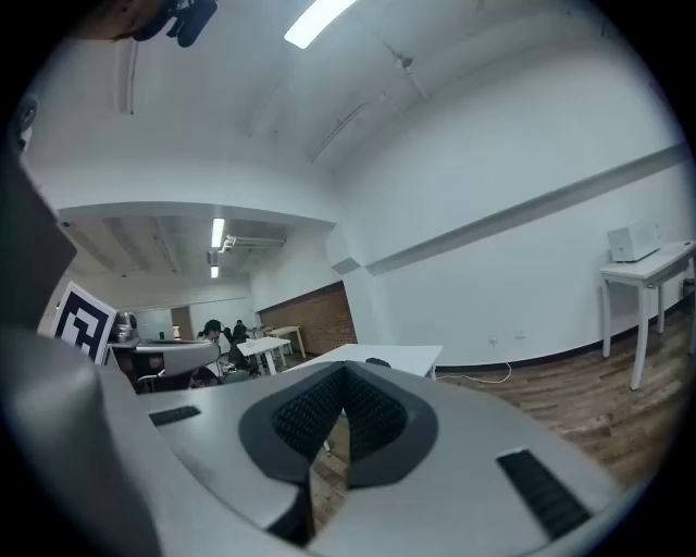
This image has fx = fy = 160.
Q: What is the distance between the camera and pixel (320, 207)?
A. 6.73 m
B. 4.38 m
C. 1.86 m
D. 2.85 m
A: C.
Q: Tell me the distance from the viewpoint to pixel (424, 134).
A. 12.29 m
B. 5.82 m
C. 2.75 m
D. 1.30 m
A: D.
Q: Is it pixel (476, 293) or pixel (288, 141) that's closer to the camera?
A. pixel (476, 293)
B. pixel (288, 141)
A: A.
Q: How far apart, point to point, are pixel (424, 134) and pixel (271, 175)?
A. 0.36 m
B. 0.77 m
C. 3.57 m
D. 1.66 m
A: D.
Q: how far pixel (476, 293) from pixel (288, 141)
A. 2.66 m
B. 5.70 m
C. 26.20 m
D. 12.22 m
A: A.
